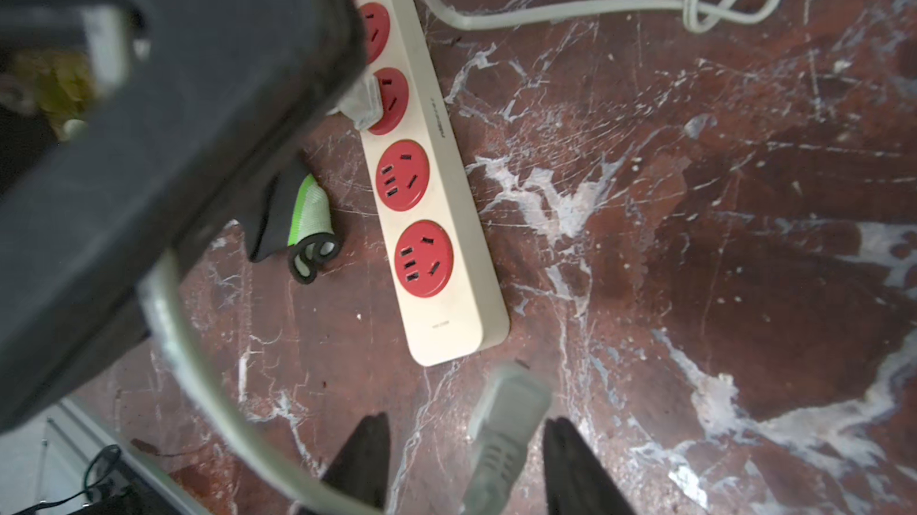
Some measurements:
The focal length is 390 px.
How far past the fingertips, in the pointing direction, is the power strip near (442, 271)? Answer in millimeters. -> 96 millimeters
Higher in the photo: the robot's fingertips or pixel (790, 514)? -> the robot's fingertips
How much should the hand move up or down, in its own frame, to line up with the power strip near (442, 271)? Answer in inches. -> down 0.9 inches
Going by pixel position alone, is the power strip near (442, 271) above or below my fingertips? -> above
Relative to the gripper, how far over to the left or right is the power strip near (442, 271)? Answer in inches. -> left 0.4 inches
